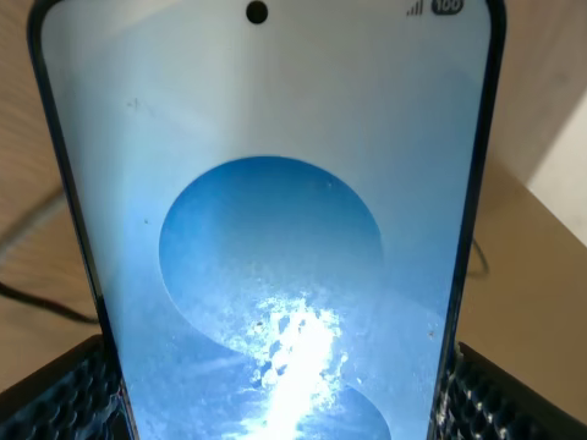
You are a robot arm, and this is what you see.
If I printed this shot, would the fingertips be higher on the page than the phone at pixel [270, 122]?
no
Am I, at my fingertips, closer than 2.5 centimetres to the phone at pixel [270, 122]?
no
